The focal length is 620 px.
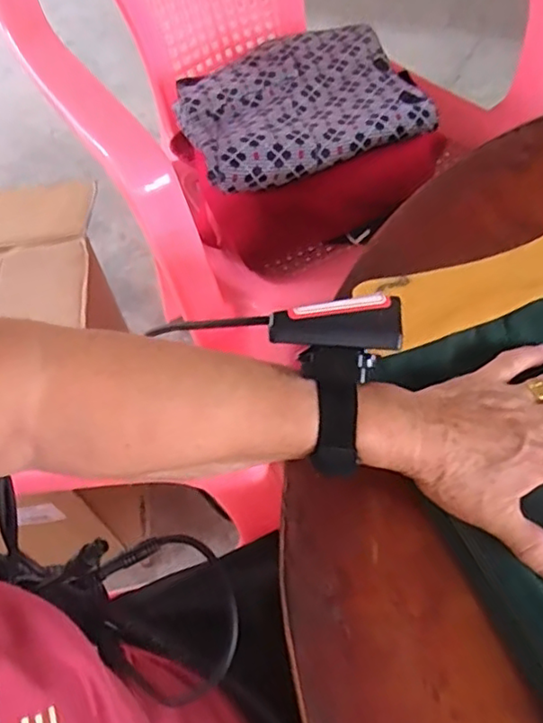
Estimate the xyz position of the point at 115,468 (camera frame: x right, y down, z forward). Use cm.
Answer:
(-7.9, 5.4, 31.2)

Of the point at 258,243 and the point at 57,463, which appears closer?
the point at 57,463

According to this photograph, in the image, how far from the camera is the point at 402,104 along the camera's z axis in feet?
2.02

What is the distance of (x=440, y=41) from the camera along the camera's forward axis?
4.404 ft

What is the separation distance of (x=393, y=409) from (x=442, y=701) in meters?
0.15

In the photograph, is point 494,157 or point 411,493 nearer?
point 411,493

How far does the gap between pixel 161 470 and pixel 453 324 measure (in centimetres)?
21.3

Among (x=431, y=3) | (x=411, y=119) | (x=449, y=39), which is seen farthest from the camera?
(x=431, y=3)

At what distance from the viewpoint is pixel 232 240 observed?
0.64 m

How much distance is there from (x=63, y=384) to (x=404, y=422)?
17.4 cm

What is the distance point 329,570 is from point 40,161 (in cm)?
113.5

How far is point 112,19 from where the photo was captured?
1.38 meters

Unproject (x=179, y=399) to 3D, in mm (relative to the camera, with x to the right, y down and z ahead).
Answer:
(-45, 18, 303)

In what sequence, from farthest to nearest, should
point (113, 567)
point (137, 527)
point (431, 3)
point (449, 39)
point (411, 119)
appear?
point (431, 3)
point (449, 39)
point (137, 527)
point (411, 119)
point (113, 567)

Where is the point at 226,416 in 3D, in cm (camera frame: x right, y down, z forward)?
(-2.2, 2.7, 31.0)

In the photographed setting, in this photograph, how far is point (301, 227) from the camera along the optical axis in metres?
0.64

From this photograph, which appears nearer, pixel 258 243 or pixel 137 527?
pixel 258 243

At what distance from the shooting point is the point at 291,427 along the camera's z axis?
32.0 cm

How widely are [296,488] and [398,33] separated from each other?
1352mm

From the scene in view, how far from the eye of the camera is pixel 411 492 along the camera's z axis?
36.9cm

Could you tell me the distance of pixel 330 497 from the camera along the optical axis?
37.7 centimetres

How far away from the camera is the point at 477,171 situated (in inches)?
19.95

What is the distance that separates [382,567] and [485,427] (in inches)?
3.92
